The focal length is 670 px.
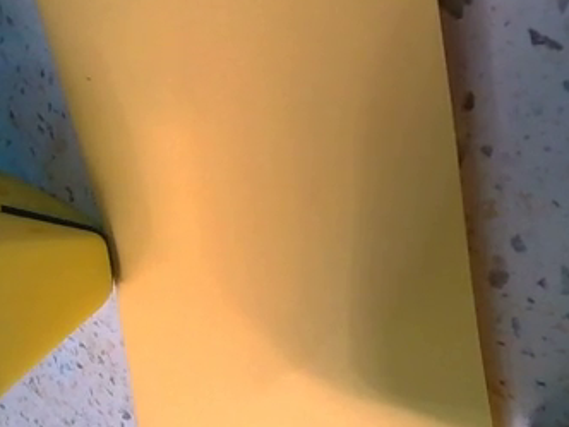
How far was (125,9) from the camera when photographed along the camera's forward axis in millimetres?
122

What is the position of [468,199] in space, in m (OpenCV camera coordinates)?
(0.024, -0.002, 0.084)

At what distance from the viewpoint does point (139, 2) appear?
0.119 meters

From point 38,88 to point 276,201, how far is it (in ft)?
0.242

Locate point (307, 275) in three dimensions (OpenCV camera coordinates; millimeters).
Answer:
(4, 10, 110)

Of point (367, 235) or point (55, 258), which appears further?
point (55, 258)

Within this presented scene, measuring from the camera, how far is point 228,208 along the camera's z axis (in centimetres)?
11.9

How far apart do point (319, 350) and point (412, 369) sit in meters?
0.019

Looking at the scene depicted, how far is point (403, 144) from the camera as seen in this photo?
0.291ft

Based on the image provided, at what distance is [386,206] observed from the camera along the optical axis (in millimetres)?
94

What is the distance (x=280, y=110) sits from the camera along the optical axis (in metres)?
0.103

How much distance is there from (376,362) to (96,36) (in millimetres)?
79

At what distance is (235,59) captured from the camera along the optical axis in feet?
0.349

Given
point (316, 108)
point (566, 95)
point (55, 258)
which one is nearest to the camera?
point (566, 95)

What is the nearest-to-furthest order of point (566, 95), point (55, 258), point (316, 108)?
point (566, 95), point (316, 108), point (55, 258)

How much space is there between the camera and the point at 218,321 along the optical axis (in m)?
0.133

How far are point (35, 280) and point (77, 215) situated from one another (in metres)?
0.027

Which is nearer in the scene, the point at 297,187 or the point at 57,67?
the point at 297,187

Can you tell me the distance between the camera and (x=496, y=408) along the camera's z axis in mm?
92

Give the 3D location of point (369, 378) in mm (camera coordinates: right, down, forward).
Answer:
(14, 27, 108)

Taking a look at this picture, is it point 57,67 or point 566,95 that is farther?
point 57,67

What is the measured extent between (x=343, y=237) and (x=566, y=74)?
0.141 ft

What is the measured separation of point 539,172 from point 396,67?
2.3cm
